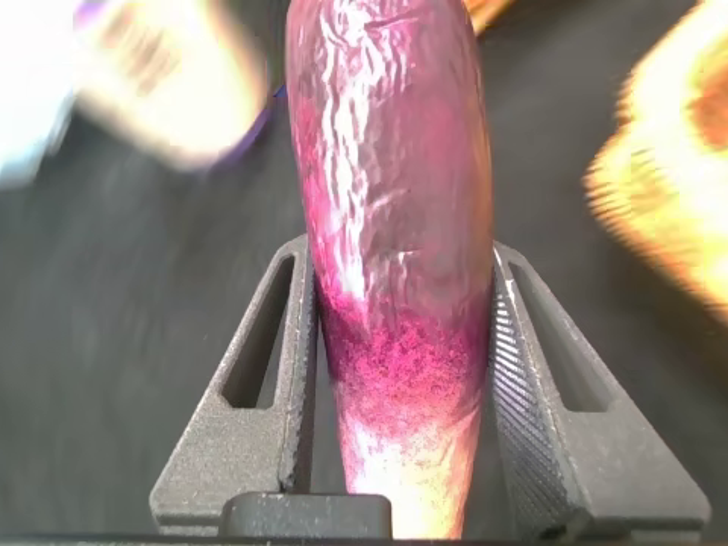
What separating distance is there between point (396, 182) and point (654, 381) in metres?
0.151

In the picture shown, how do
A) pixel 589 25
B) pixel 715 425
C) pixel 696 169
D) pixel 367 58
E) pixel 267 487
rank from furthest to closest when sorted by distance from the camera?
pixel 589 25
pixel 715 425
pixel 696 169
pixel 367 58
pixel 267 487

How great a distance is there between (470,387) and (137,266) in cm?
21.5

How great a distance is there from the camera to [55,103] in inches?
10.04

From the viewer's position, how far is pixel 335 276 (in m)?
0.103

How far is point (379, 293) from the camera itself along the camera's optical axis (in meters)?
0.100

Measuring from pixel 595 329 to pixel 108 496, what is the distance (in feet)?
0.808

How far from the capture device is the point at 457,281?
101mm

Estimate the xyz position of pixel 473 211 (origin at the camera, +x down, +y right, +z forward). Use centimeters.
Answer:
(-1.3, 2.3, 10.2)

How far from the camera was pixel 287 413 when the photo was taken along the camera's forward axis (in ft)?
0.267

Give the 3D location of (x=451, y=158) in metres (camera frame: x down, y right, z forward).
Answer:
(-0.022, 0.017, 0.097)

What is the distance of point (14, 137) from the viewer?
0.855 ft

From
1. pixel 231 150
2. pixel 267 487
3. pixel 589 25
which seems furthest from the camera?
pixel 231 150

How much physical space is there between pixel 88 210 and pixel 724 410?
31.7cm

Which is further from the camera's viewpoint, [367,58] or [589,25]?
[589,25]

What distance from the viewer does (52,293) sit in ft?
0.907

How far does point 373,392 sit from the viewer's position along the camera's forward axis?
4.20 inches

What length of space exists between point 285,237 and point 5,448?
0.201 meters

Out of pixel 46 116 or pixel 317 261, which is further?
pixel 46 116

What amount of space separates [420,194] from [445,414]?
0.048 meters

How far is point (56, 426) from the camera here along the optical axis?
263mm

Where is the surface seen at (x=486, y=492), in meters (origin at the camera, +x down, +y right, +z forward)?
(0.089, 0.050, 0.199)

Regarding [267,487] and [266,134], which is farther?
[266,134]
